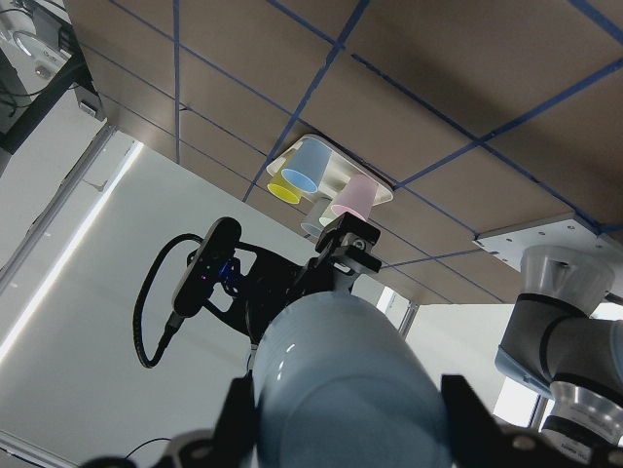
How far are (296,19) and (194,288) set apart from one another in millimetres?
407

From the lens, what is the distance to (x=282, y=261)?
0.345 metres

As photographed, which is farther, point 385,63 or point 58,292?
point 58,292

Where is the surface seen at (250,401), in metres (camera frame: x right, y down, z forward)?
(-0.020, 0.052, 0.142)

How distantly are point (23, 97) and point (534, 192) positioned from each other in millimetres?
1212

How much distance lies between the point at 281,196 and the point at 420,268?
1.614ft

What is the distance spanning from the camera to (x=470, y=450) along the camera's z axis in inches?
4.78

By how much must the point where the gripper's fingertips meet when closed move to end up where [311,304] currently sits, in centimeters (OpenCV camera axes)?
(-1.2, -2.7, 3.5)

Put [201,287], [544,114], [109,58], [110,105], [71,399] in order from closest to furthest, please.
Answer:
[201,287], [544,114], [109,58], [110,105], [71,399]

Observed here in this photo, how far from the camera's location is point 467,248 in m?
0.989

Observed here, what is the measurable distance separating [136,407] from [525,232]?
216.6cm

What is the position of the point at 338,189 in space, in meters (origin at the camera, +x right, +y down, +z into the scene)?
(0.056, -0.100, 1.021)

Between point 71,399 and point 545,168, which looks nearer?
point 545,168

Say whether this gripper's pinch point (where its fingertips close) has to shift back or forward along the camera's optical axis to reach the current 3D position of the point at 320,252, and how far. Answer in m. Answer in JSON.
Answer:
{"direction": "forward", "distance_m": 0.197}

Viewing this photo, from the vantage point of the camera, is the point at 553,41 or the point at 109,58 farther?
the point at 109,58

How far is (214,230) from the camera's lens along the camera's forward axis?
0.349 meters

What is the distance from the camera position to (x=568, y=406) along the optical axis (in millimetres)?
610

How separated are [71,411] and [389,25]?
241.7 cm

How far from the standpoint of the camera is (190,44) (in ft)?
2.509

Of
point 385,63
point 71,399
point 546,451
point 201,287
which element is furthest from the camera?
point 71,399

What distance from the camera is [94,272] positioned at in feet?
7.694

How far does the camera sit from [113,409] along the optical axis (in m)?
2.278

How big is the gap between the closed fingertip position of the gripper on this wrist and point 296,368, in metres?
0.024

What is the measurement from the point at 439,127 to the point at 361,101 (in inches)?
4.82

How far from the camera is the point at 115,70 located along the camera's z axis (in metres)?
1.008

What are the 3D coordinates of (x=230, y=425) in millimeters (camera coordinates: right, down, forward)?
(-22, 52, 122)

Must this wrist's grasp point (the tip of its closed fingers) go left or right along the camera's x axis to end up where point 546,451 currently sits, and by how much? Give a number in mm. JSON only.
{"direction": "right", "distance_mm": 42}
